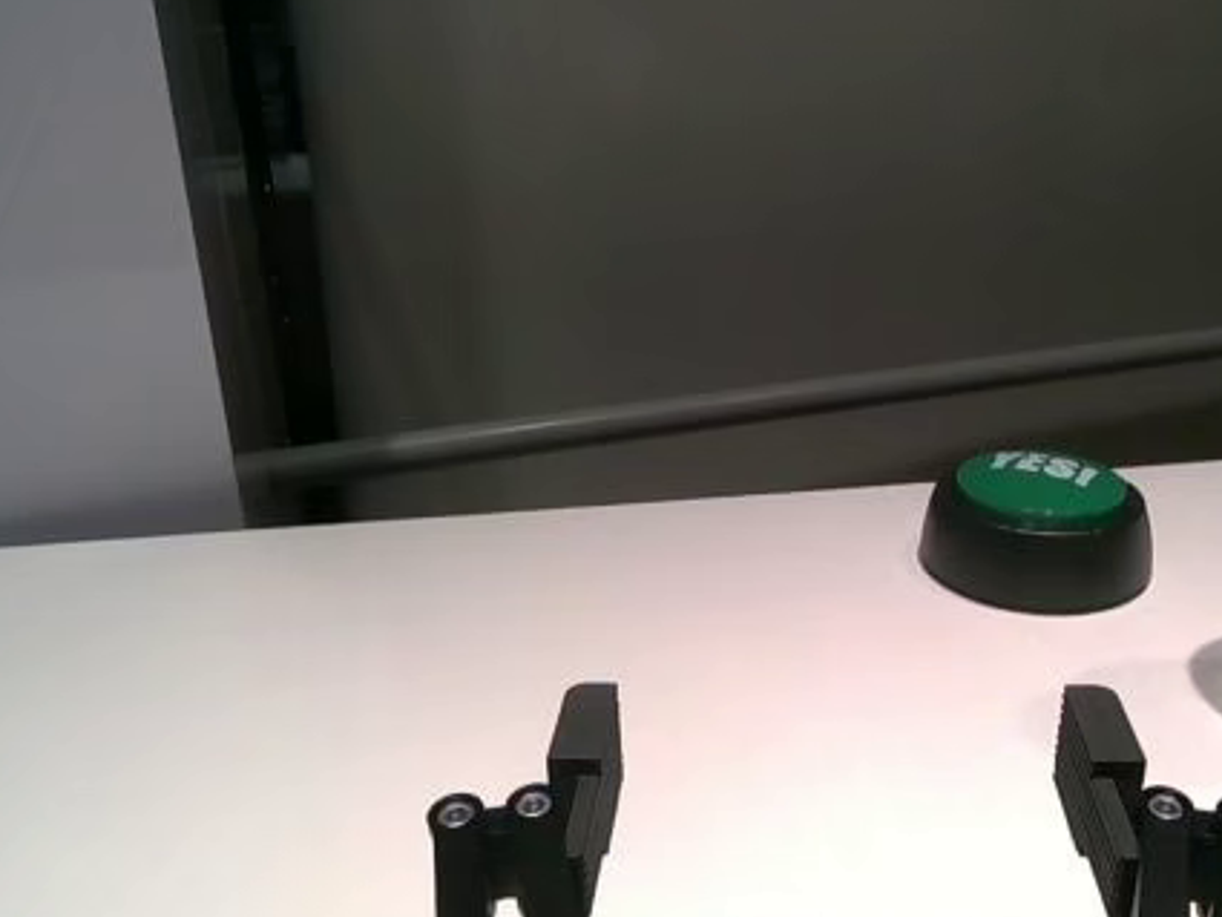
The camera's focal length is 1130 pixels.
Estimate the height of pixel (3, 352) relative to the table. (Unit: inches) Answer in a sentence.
Its height is 2.9 inches.
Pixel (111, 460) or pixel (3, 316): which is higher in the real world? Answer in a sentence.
It's pixel (3, 316).
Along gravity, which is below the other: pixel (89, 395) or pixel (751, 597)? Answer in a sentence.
Pixel (751, 597) is lower.
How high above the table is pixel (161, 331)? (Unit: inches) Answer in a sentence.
Its height is 3.0 inches.
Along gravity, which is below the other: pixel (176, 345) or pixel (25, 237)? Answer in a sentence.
Pixel (176, 345) is lower.
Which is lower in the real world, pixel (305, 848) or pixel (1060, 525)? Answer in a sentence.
Pixel (305, 848) is lower.
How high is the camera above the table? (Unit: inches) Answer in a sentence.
It's 7.8 inches up.
